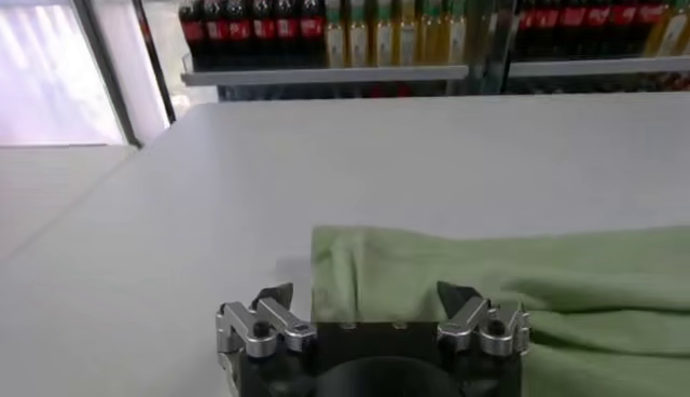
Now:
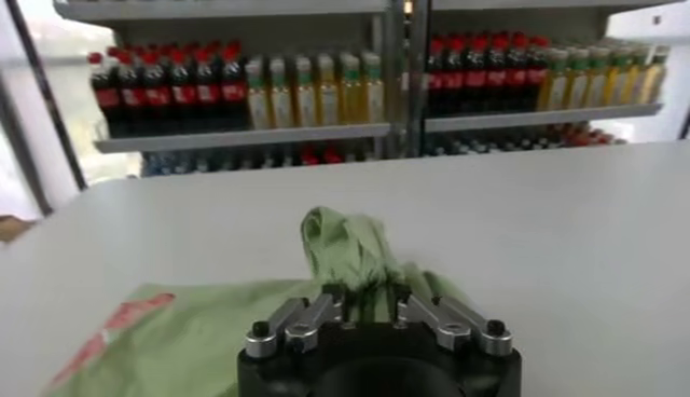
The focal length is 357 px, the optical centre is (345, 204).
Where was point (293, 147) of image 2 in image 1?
[364, 86]
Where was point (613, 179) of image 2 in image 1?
out of view
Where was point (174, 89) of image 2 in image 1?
[255, 22]
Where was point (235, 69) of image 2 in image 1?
[314, 2]
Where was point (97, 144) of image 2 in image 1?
[183, 77]
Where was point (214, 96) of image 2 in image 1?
[292, 31]
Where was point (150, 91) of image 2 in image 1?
[232, 24]
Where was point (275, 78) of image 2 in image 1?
[354, 12]
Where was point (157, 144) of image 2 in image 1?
[236, 78]
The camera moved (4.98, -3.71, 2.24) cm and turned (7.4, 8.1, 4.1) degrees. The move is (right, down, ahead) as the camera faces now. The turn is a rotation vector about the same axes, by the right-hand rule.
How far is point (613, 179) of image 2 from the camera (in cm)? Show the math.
Match in image 1: out of view, so can't triangulate
Estimated depth ≈ 54.6 cm
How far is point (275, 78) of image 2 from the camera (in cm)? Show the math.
Match in image 1: (354, 12)
Lens distortion: small
With the camera's turn undone = (354, 12) rotated by (-7.4, -8.1, -4.1) degrees = (293, 68)
Shift in x = 293 − 275 = 18 px
Pixels from centre = 293 − 345 = -52 px
Depth = (focal length × move right − pixels from centre × move ahead) ÷ shift = (357 × 4.98 − (-52) × 2.24) ÷ 18 = (1777.86 − (-116.48)) ÷ 18 = 1894.34 ÷ 18 = 105.2 cm
